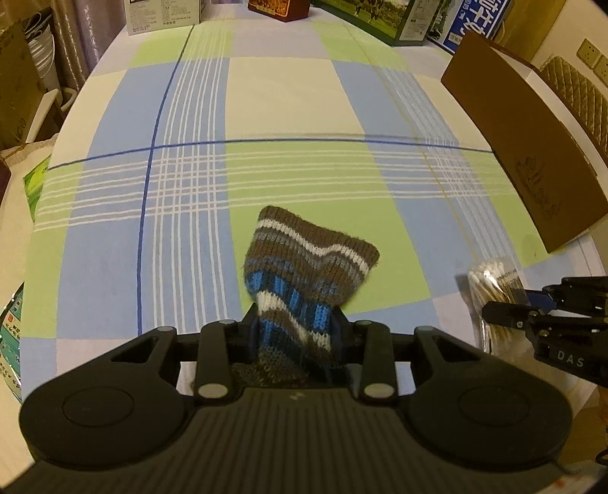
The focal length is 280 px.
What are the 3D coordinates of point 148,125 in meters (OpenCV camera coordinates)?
(-0.151, -0.118, 0.242)

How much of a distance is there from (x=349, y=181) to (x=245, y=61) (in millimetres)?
225

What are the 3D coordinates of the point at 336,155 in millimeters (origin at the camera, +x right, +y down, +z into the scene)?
(37, -83, 260)

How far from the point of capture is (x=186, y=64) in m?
0.298

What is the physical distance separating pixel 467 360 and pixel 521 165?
0.352 meters

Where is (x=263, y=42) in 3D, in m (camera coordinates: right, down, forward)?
(-0.050, -0.300, 0.349)

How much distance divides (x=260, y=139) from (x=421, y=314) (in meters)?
0.208

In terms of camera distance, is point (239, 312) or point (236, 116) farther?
point (236, 116)

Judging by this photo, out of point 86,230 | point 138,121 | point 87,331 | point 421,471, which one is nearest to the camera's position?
point 421,471

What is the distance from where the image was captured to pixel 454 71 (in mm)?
350

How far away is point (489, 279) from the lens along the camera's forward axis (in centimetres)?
18.8

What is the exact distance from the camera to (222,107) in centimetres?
26.7

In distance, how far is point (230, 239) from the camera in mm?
205

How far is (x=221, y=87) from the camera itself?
0.283 meters

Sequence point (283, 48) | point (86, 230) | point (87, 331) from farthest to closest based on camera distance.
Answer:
1. point (283, 48)
2. point (86, 230)
3. point (87, 331)

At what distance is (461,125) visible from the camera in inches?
13.25

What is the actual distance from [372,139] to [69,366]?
0.343 meters

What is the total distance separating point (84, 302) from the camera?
0.161m

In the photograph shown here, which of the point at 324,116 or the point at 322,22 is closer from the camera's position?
the point at 324,116

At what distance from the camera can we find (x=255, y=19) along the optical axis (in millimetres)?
390

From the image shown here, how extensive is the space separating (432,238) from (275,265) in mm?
158

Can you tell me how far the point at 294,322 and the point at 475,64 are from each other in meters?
0.443

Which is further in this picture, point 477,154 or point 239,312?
point 477,154
